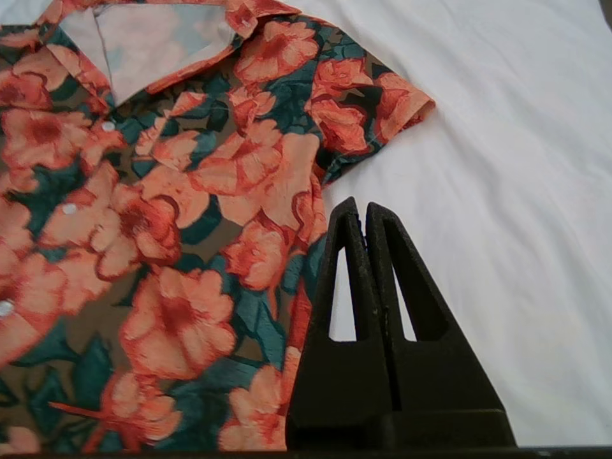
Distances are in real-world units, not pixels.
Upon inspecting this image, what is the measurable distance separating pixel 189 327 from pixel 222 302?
0.033 metres

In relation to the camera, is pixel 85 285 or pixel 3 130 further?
pixel 3 130

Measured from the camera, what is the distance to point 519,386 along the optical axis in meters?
0.288

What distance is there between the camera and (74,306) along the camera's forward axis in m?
0.361

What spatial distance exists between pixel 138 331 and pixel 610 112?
50.4cm

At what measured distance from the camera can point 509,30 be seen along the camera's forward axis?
0.470 m

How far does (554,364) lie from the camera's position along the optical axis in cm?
29.2

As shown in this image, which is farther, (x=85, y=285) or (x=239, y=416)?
(x=85, y=285)

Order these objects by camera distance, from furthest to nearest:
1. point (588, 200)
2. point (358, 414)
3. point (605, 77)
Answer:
1. point (605, 77)
2. point (588, 200)
3. point (358, 414)

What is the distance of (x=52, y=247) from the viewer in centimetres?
39.2

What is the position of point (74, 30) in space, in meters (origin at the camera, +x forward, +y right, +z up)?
(0.520, -0.286, 0.247)

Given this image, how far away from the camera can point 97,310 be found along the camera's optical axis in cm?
35.9

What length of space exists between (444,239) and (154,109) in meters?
0.341

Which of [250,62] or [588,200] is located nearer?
[588,200]

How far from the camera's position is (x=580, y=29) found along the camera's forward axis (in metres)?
0.461

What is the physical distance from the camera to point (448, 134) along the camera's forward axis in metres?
0.406

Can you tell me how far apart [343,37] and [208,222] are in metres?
0.268

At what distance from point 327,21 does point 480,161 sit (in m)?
0.250

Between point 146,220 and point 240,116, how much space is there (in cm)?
15.0

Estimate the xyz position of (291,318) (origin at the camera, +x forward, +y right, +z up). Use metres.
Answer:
(0.322, -0.011, -0.070)

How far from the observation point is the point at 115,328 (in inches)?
13.77

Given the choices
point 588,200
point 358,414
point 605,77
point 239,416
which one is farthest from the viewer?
point 605,77

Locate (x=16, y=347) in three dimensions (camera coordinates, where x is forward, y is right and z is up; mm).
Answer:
(345, -237, -96)
